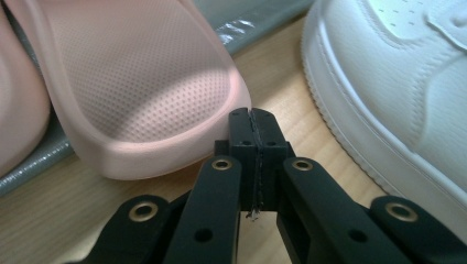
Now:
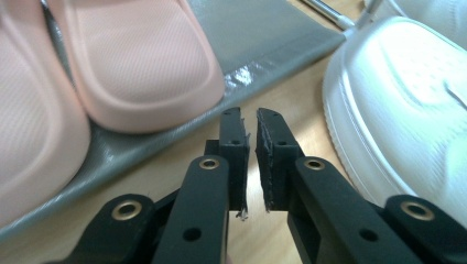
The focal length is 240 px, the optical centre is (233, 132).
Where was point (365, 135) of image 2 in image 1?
[343, 84]
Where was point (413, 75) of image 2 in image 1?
[391, 13]
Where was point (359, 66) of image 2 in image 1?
[336, 12]
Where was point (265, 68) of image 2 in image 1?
[241, 29]
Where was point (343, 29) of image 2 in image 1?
out of view
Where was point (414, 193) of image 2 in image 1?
[395, 136]
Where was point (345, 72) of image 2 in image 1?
[322, 21]
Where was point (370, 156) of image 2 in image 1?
[350, 105]
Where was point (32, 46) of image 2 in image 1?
out of view
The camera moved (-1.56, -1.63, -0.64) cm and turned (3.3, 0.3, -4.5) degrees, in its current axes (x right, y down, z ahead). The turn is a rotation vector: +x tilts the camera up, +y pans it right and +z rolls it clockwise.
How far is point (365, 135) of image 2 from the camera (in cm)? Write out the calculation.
Match in image 1: (343, 84)
Lens distortion: small
With the camera's turn undone = (343, 84) rotated by (-3.3, -0.3, 4.5) degrees = (343, 107)
Parallax in y = 107 - 135 = -28 px
Pixels from centre = 107 - 132 = -25 px
Depth = (focal length × move down - pixels from centre × move ahead) / parallax = (240 × (-1.63) - (-25) × (-0.64)) / (-28) = (-391.2 - 16) / (-28) = -407.2 / (-28) = 14.5 cm
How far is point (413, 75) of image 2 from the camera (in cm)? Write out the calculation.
Match in image 1: (391, 13)
Lens distortion: small
With the camera's turn undone = (391, 13) rotated by (-3.3, -0.3, 4.5) degrees = (393, 42)
Parallax in y = 42 - 75 = -33 px
Pixels from centre = 42 - 132 = -90 px
Depth = (focal length × move down - pixels from centre × move ahead) / parallax = (240 × (-1.63) - (-90) × (-0.64)) / (-33) = (-391.2 - 57.6) / (-33) = -448.8 / (-33) = 13.6 cm
